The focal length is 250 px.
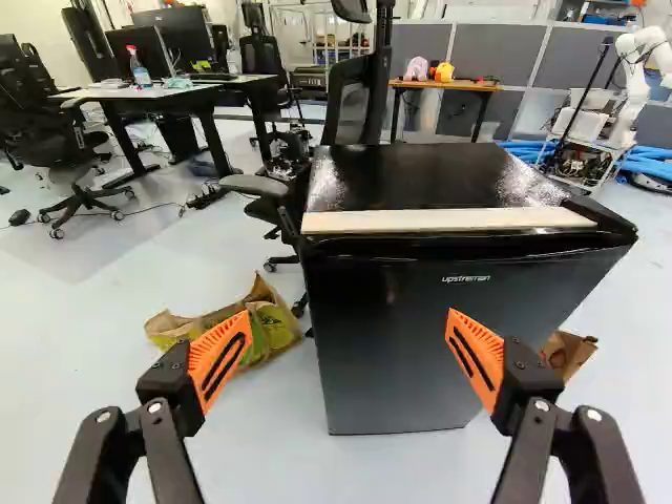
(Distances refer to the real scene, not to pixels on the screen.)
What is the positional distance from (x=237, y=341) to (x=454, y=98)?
323.8cm

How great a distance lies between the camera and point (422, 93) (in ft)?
8.883

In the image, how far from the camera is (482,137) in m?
2.734

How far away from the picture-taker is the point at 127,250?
64.10 inches

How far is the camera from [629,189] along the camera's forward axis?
2.198 meters

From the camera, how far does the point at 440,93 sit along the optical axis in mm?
2620

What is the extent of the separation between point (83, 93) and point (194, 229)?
1.042m

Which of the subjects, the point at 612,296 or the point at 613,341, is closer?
the point at 613,341

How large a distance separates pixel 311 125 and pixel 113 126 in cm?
268.2

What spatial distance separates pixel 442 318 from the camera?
1.373 feet

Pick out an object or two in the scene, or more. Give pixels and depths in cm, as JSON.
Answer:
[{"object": "bottle", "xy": [140, 69], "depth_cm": 152.7}, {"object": "white desk", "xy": [158, 93], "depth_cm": 133.3}, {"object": "pale strip", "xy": [441, 218], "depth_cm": 35.4}, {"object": "floor", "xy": [240, 452], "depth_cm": 80.3}, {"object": "crumpled yellow bag", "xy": [276, 329], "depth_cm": 98.9}]

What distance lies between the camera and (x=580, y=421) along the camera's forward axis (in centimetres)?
9.9

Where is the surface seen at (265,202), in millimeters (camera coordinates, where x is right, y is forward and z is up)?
(-346, 1061, 261)

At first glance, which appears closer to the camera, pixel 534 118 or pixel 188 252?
pixel 188 252

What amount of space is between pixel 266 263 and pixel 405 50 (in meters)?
2.410

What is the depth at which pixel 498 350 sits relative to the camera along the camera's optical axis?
133 mm

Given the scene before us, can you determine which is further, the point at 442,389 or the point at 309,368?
the point at 309,368

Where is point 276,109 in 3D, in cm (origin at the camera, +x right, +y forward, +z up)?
(-74.0, 263.3, 163.0)
